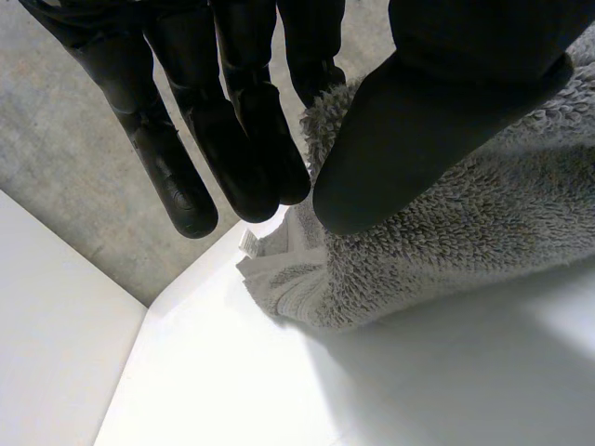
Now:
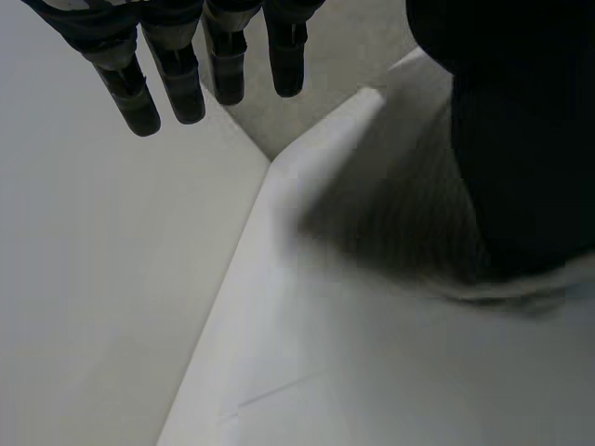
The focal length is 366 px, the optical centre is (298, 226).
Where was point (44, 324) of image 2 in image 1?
out of view
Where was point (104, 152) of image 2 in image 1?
out of view
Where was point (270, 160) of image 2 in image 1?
[146, 306]
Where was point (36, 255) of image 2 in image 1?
out of view
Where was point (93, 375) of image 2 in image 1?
out of view
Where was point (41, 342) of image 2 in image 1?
out of view
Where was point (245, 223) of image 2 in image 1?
[115, 390]
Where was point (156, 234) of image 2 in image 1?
out of view
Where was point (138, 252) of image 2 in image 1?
out of view
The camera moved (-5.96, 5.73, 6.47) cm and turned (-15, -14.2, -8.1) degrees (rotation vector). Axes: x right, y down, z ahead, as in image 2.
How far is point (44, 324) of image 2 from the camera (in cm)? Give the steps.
Same point in image 1: out of view, so can't triangulate
Depth by eye ≈ 26.2 cm
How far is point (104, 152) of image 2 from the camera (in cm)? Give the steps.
Same point in image 1: out of view, so can't triangulate
Depth by eye ≈ 37.4 cm
